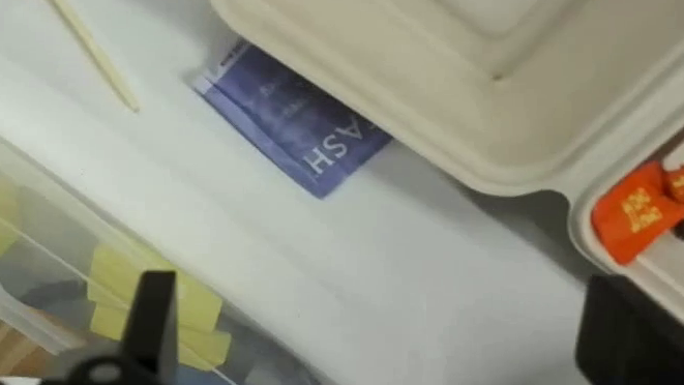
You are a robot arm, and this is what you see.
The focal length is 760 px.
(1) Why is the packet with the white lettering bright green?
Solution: It's actually blue-purple, not green.
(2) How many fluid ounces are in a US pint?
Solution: There are 16 US fluid ounces in a US pint.
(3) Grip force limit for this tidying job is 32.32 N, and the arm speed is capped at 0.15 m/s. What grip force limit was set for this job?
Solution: 32.32 N
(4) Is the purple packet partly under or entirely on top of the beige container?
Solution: Under
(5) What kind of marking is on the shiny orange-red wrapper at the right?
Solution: A gold or yellow printed design
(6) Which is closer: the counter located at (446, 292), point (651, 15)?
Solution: Point (651, 15) is in front.
